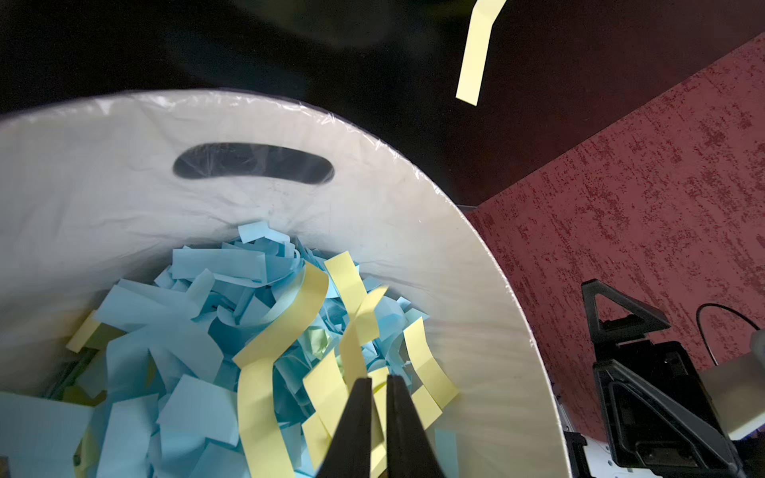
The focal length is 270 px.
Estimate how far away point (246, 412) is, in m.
0.13
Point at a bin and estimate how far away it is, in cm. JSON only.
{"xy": [104, 201], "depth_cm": 11.2}
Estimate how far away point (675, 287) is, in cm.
52.8
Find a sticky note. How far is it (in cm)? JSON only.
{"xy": [436, 382], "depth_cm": 21.3}
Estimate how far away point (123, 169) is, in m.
0.11
